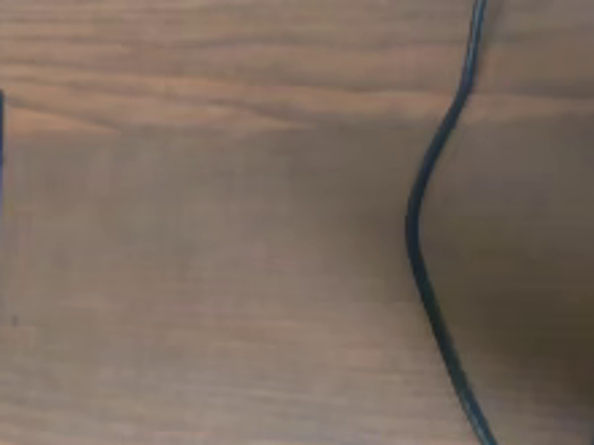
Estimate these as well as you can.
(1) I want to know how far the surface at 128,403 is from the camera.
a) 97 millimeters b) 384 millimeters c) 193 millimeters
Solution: b)
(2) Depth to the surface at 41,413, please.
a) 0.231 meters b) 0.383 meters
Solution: b)
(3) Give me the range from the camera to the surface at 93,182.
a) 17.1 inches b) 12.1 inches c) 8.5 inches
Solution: a)
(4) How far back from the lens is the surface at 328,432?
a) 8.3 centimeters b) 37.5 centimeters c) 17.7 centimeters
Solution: b)
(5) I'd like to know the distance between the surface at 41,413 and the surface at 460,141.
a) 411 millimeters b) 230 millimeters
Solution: b)
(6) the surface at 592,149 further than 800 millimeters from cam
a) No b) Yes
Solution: a)
